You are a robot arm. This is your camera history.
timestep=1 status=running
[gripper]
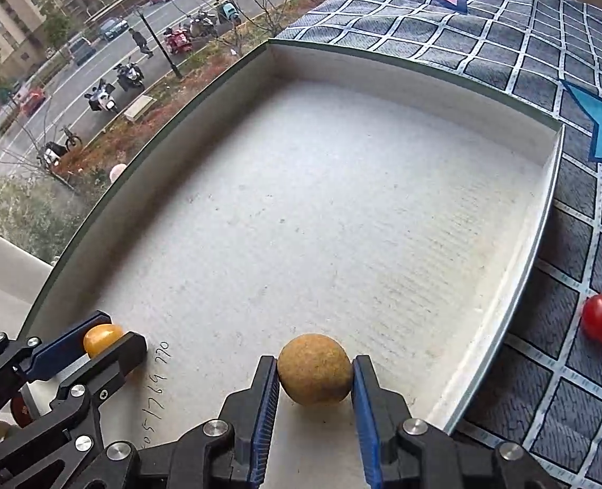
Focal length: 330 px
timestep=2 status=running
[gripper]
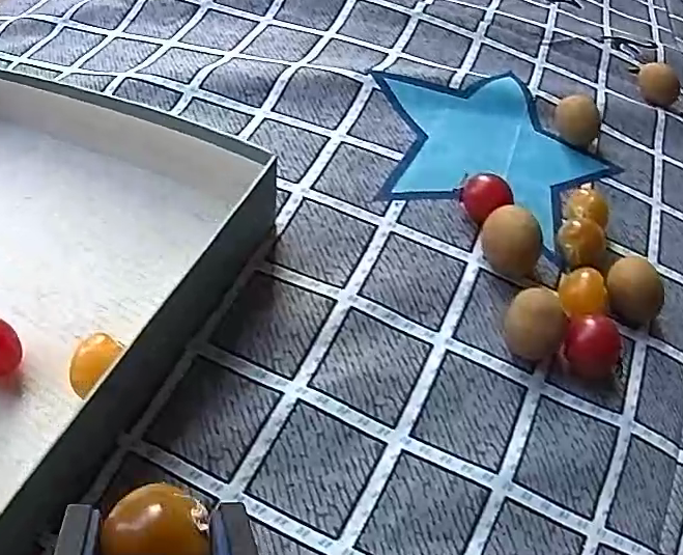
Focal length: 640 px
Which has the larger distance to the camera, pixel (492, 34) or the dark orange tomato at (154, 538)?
Pixel (492, 34).
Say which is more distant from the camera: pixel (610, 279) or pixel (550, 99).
Pixel (550, 99).
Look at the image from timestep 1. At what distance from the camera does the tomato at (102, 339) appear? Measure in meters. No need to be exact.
0.14 m.
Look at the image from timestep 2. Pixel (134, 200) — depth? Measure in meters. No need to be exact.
0.26 m.
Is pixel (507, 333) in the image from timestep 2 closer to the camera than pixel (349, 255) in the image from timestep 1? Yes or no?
No.
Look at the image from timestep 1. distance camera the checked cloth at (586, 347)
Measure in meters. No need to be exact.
0.10 m.
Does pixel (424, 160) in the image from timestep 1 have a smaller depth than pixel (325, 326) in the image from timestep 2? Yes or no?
Yes.
